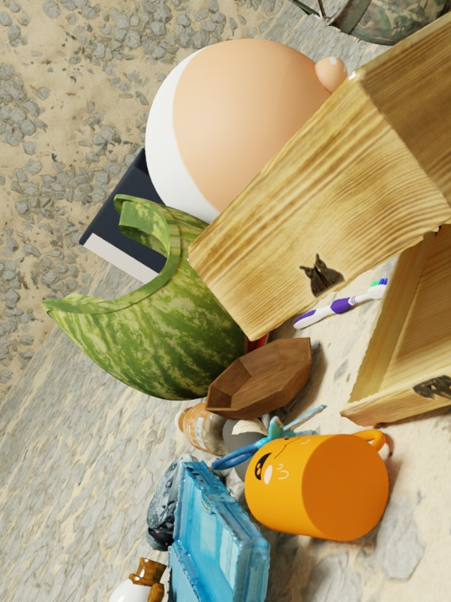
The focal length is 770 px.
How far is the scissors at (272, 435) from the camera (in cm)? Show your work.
Opposite edges: (211, 468), (325, 405)
Real size across the line of sight ~ 11.4 cm
Size in the image = sqrt((325 - 211)**2 + (468 - 405)**2) = 130 px
Depth = focal length * real size / size in the image = 770 * 11.4 / 130 = 67.5 cm
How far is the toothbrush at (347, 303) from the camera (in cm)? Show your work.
Opposite edges: (294, 328), (386, 285)
Real size across the line of sight ~ 11.1 cm
Size in the image = sqrt((386 - 294)**2 + (328 - 285)**2) = 102 px
Depth = focal length * real size / size in the image = 770 * 11.1 / 102 = 83.8 cm
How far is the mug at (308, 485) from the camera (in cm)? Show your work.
Opposite edges: (244, 485), (389, 485)
Real size across the line of sight ~ 11.6 cm
Size in the image = 389 - 244 = 145 px
Depth = focal length * real size / size in the image = 770 * 11.6 / 145 = 61.6 cm
